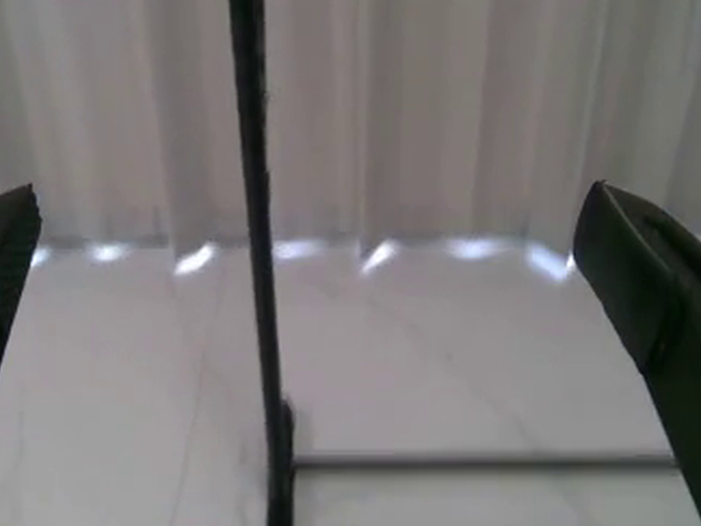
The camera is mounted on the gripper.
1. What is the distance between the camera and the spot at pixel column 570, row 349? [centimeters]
In camera coordinates, the spot at pixel column 570, row 349 has a depth of 133.9 centimeters.
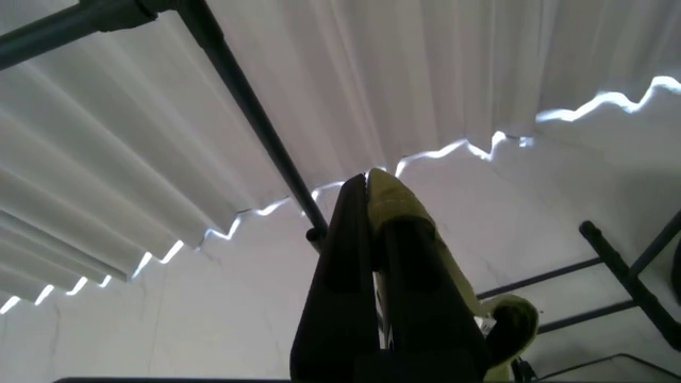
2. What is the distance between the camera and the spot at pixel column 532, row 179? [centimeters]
In camera coordinates, the spot at pixel column 532, row 179 has a depth of 132.2 centimeters.
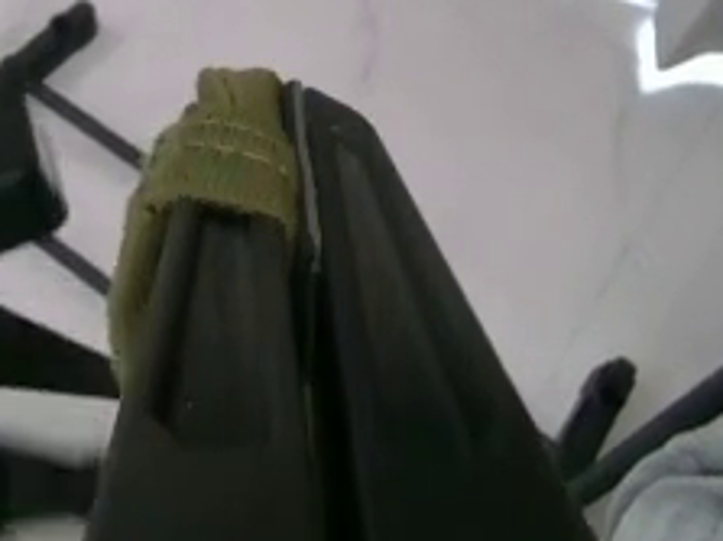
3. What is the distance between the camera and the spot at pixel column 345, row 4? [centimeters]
In camera coordinates, the spot at pixel column 345, row 4 has a depth of 134.6 centimeters.
